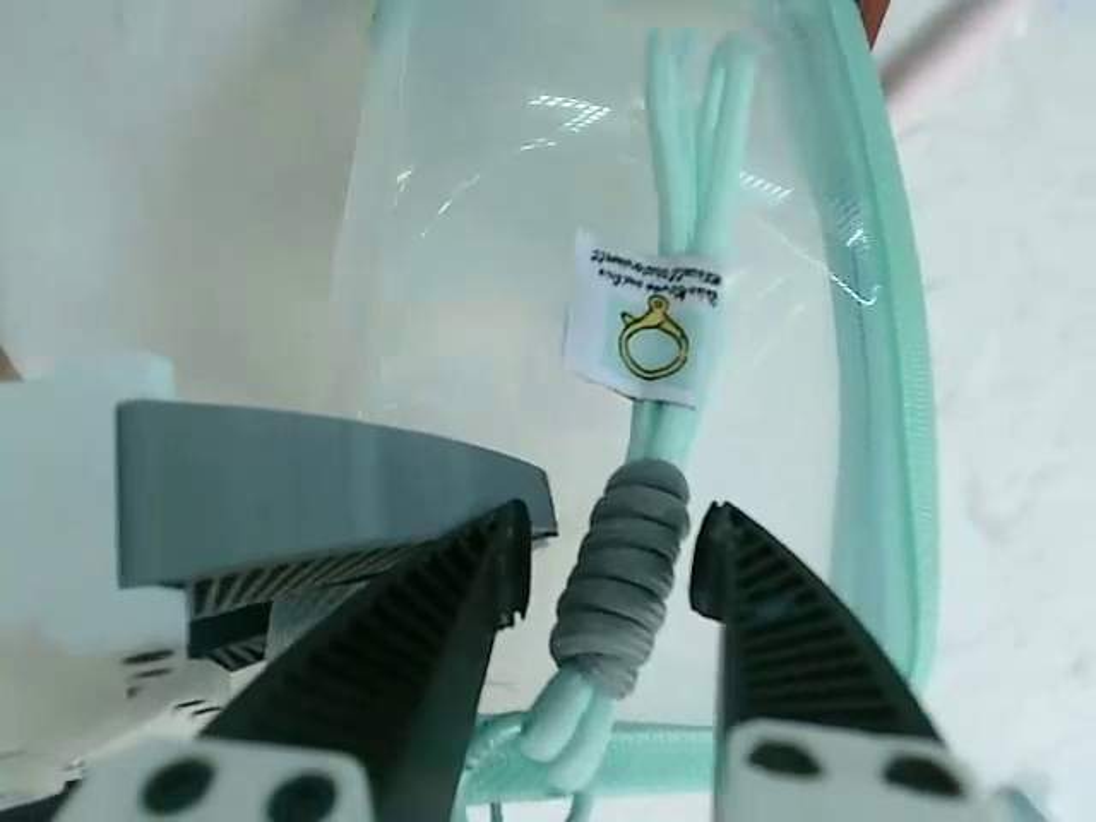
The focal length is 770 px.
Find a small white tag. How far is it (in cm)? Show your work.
Pixel: (644, 317)
Endpoints: (570, 306), (722, 341)
Size in the image = √((722 - 570)² + (341 - 306)²) = 156 px
Physical size ≈ 3.0 cm
Distance = focal length × physical size / size in the image = 770 × 3.0 / 156 = 14.8 cm
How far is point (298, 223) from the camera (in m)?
0.223
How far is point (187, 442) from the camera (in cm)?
9.1
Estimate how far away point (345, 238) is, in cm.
22.5
